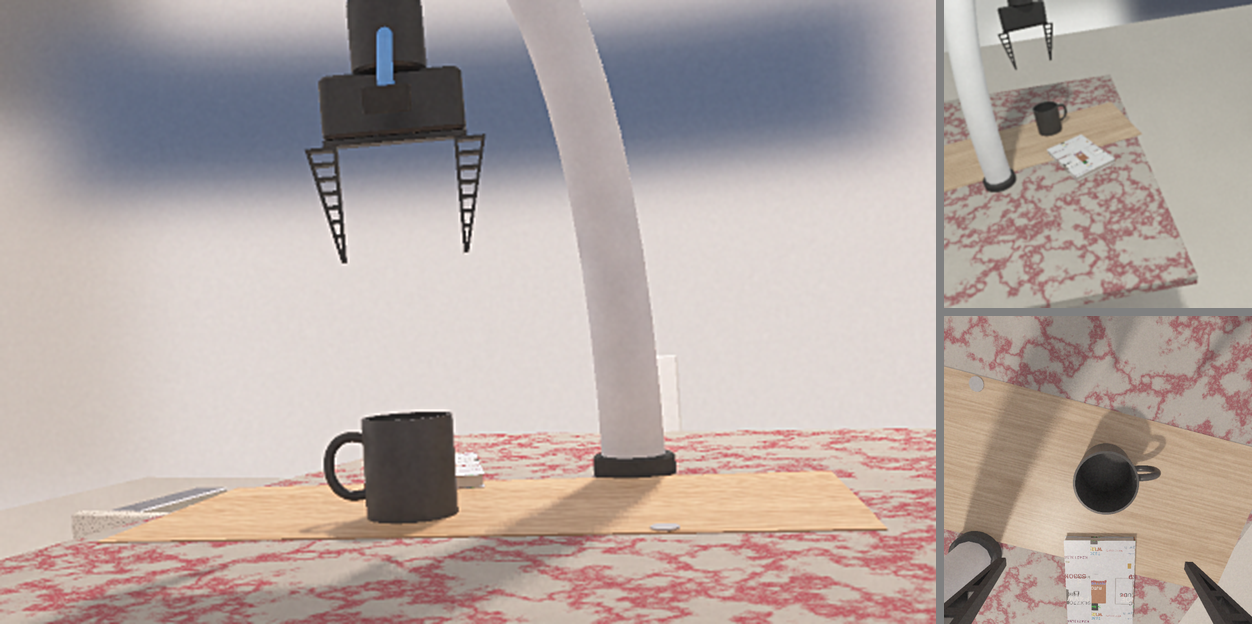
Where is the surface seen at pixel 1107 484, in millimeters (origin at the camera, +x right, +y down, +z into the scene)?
(16, 25, 363)

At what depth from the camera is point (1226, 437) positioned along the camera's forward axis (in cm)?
34.5

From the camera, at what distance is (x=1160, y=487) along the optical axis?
36.5 cm

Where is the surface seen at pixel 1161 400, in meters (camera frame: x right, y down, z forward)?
(0.100, -0.109, 0.335)

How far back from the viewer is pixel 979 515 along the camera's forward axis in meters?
0.388

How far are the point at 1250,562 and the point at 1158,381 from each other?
4.356 feet

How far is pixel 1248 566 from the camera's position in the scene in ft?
3.930

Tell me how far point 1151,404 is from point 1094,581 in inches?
12.93

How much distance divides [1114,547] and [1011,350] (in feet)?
1.192

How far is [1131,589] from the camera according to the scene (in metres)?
0.398

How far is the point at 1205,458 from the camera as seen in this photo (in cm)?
35.2

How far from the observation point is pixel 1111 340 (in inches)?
12.51

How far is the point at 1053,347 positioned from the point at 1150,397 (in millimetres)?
167

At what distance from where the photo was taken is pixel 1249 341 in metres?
0.312

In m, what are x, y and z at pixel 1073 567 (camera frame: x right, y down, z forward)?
(-0.044, 0.180, 0.391)

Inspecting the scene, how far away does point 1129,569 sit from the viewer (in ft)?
1.273

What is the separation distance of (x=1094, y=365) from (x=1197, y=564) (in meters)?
0.394
